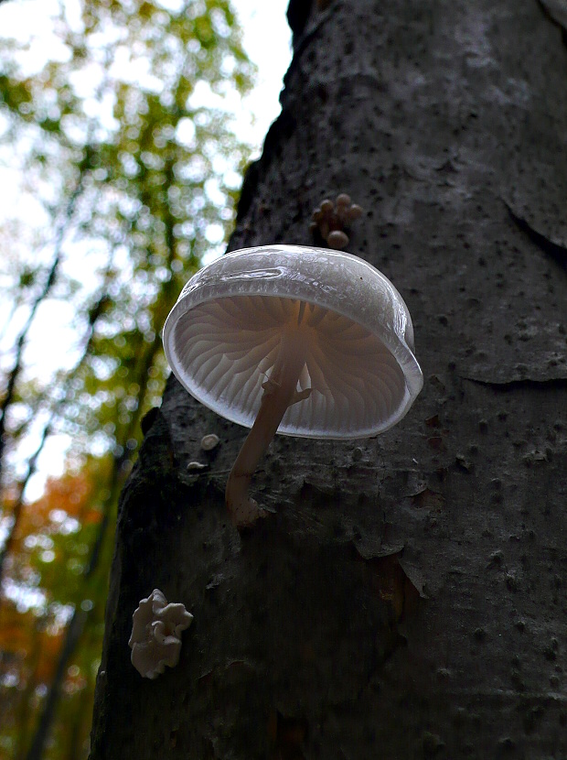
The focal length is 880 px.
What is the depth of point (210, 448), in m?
0.227
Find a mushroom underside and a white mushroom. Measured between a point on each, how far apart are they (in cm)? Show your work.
Mushroom underside: at (323, 379), depth ≈ 22.7 cm
White mushroom: at (293, 350), depth ≈ 20.7 cm
Difference in the image plane ≈ 1.1 cm
Depth difference = 22.7 − 20.7 = 2.0 cm
Straight-line distance = √(difference in the image plane² + depth difference²) = √(1.1² + 2.0²) = 2.3 cm
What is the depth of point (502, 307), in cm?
23.7
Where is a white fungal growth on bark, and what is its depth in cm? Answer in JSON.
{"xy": [157, 635], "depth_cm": 19.3}
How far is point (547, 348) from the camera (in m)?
0.230
